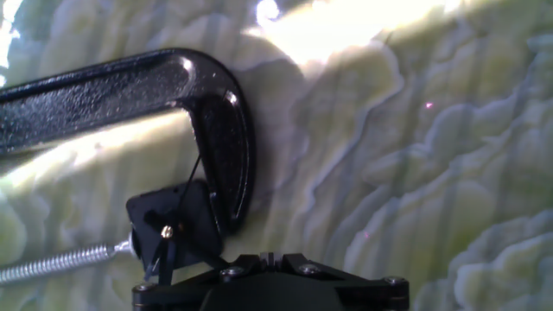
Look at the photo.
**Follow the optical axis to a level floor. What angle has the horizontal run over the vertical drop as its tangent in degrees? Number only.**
2

